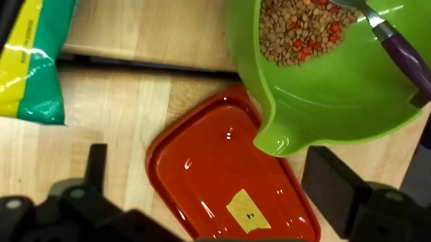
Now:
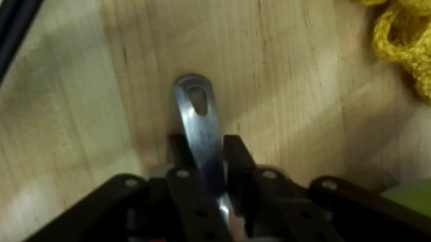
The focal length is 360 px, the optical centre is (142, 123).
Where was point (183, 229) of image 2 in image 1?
on the gripper
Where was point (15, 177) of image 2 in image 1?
out of view
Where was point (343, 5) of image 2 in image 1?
out of view
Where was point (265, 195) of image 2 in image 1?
on the gripper
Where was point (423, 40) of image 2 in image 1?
out of view
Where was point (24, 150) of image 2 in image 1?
out of view
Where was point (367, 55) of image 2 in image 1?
out of view
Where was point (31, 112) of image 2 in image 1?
out of view
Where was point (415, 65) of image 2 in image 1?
out of view
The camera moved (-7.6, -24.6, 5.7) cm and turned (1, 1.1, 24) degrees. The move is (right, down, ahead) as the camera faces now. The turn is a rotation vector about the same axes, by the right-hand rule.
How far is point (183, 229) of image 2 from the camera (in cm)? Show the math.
Match in image 1: it moves with the camera, so can't triangulate
Depth ≈ 9.1 cm
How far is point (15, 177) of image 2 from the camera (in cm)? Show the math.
Match in image 1: out of view, so can't triangulate
Depth ≈ 14.6 cm
